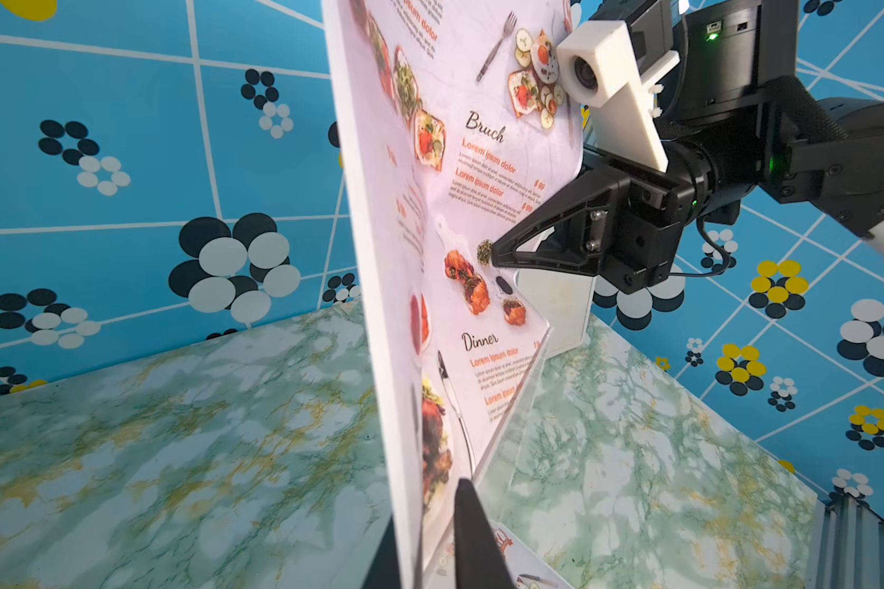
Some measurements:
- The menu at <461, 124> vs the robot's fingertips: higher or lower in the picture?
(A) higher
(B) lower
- (A)
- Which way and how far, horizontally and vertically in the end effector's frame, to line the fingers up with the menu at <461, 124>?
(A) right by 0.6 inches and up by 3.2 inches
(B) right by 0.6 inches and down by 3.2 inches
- (A)
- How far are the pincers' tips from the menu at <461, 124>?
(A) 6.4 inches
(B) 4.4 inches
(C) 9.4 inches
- (A)
